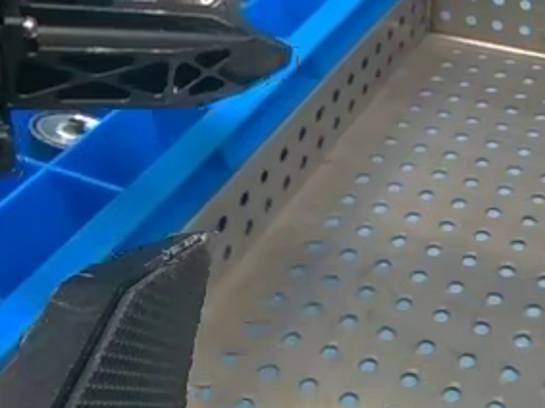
Input: Find the distance between the point at (492, 20) and the camera. I need it in cm. Write numbers in words.
Output: forty-three centimetres
Input: Quick one: depth of the point at (218, 289), in cm? Write numbers in words.
Output: thirty-one centimetres
Input: The point at (492, 20) from the point at (218, 289), distance, in cm? Write numbers in words.
Output: twenty-three centimetres
